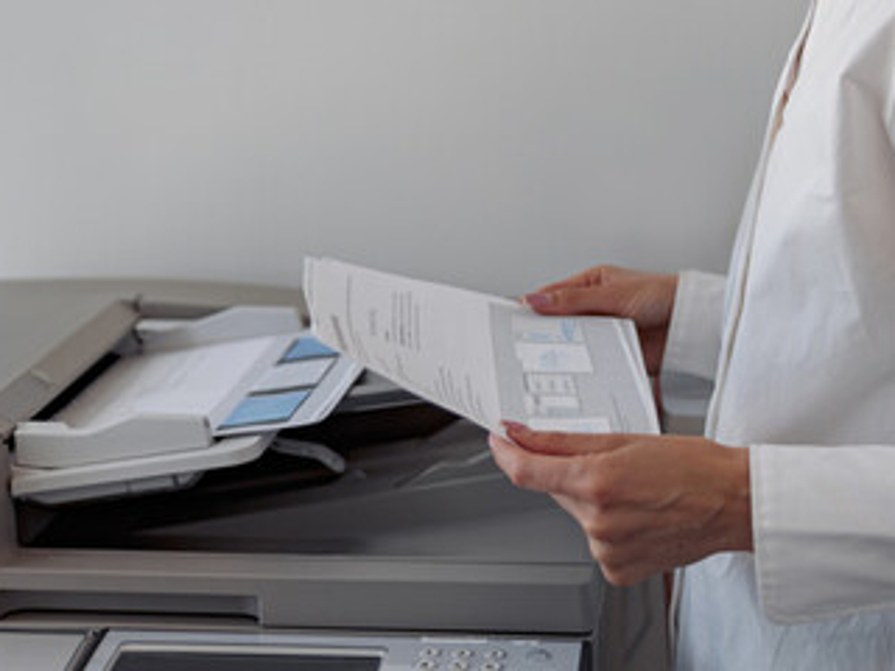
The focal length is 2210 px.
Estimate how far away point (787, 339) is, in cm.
136.2
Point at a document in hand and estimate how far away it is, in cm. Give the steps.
Location: (485, 350)
Edge pixels: (303, 289), (655, 409)
Size in the image = √((655 - 303)² + (409 - 289)²) = 372 px
True size ≈ 25.5 cm
Depth = focal length × true size / size in the image = 2210 × 25.5 / 372 = 151.5 cm
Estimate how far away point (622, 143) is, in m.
1.918
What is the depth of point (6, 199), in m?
1.973
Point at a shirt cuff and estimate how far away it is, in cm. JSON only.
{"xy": [874, 527], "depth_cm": 129.4}
